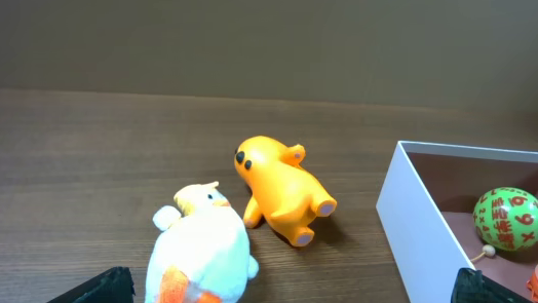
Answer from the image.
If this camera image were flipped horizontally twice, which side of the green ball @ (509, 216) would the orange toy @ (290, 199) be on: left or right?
left

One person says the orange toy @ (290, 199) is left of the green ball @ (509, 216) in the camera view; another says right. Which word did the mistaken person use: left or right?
right

